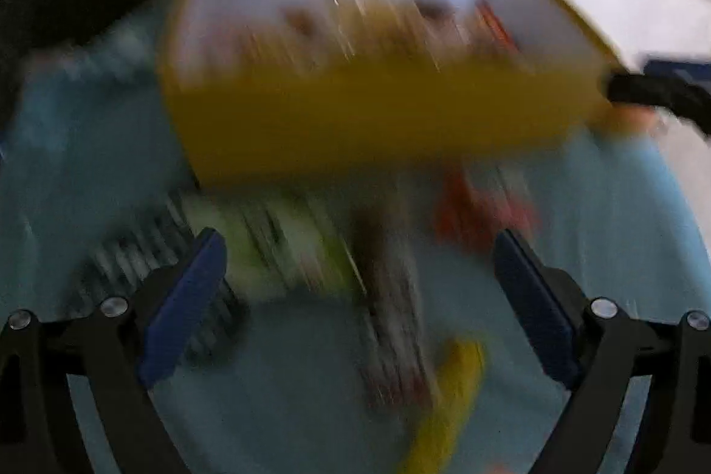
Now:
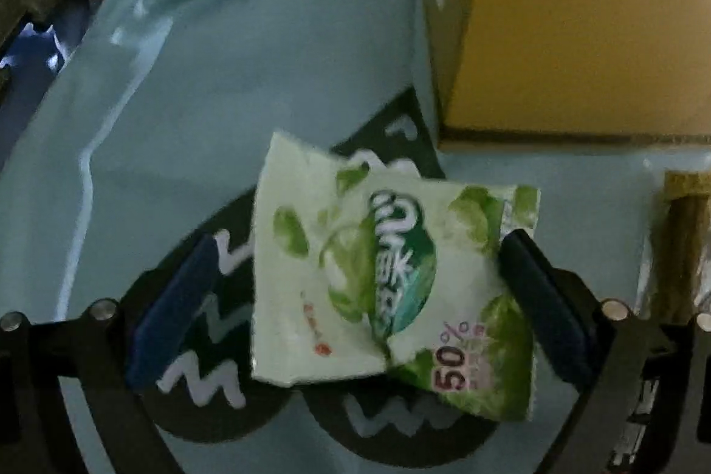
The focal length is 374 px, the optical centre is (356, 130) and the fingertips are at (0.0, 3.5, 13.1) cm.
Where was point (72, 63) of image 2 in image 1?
[6, 158]
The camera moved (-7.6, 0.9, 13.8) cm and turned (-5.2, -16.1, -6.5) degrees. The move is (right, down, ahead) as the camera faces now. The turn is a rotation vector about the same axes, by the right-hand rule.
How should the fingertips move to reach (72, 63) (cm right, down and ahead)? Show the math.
Match in image 1: (6, 158)
Lens distortion: too large to triangulate
Estimated depth ≈ 18.6 cm
Right of the camera ≈ -18.2 cm
Down from the camera ≈ -4.3 cm
From the fingertips = (right, down, depth) − fingertips = (-18.2, -4.3, 18.6) − (0.0, 3.5, 13.1) = (-18.2, -7.8, 5.5) cm
Would the fingertips close on that exact spot? no
